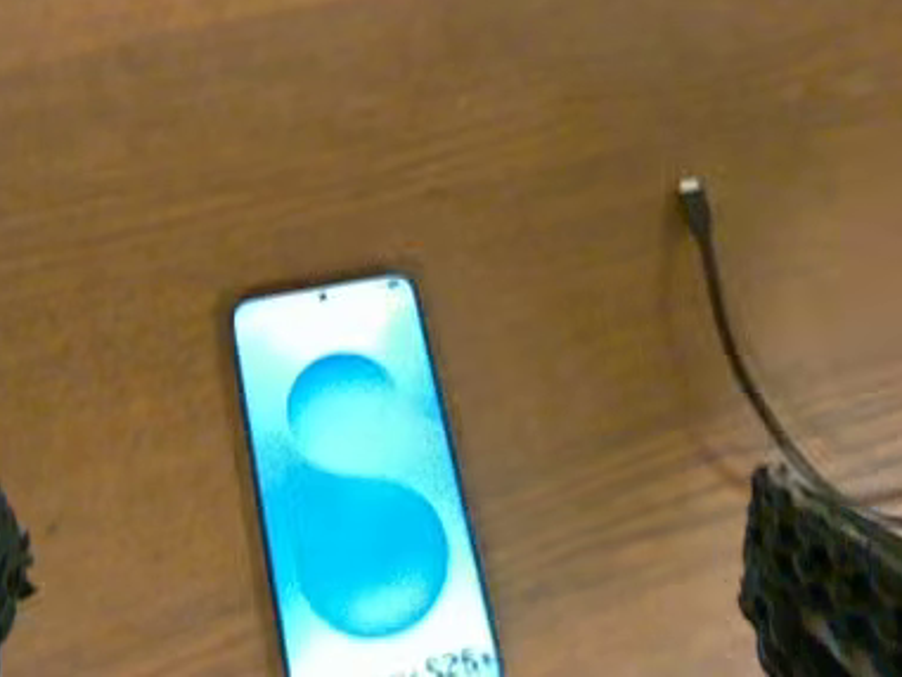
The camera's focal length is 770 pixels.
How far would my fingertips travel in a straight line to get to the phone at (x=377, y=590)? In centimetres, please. 20.1 centimetres
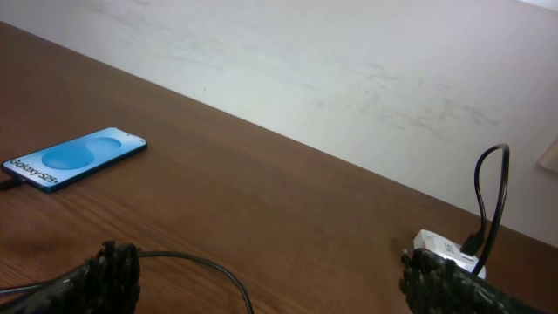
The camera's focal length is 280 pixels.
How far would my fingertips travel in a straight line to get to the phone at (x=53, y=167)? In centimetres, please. 36.5 centimetres
